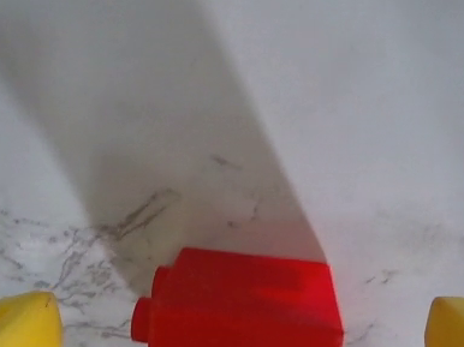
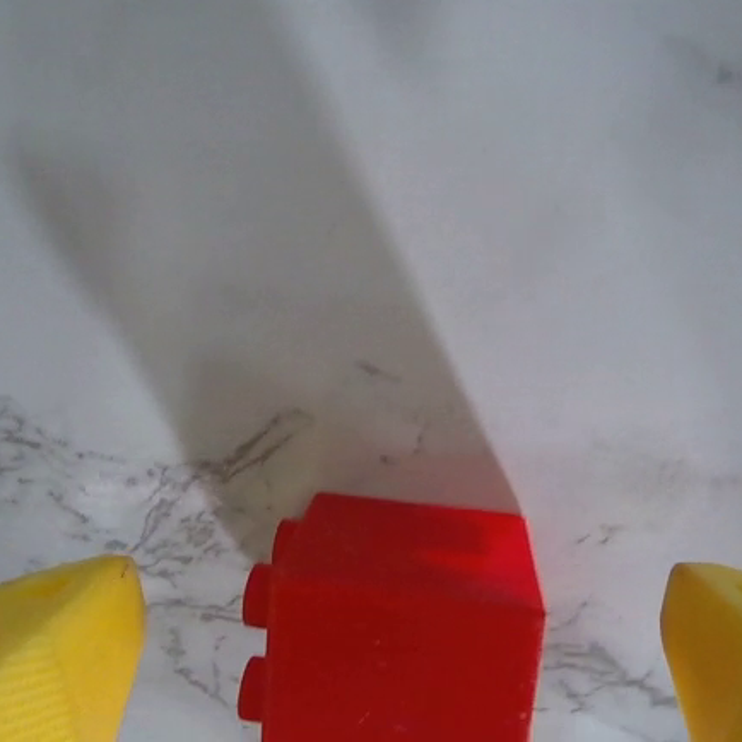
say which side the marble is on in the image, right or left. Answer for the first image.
right
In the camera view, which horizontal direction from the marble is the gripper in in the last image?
left
